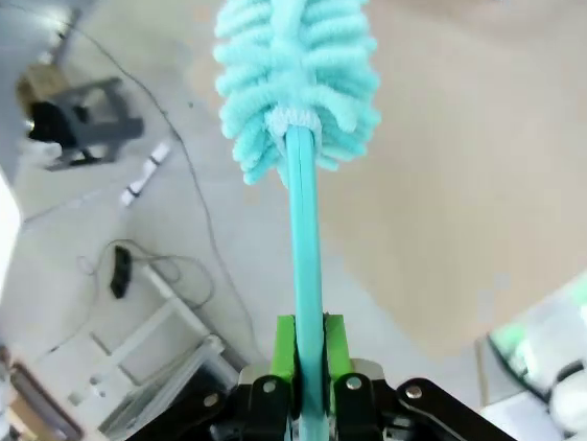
Along the viewing direction, how far away is the spot at pixel [138, 134] (m)? Return JSON. Answer: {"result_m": 1.65}
Say the depth of the spot at pixel [212, 267]. Measure in m. Return JSON. Answer: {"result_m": 1.76}
Given 1 metre, is the spot at pixel [206, 335] nearer the camera than that? Return JSON. Answer: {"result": false}
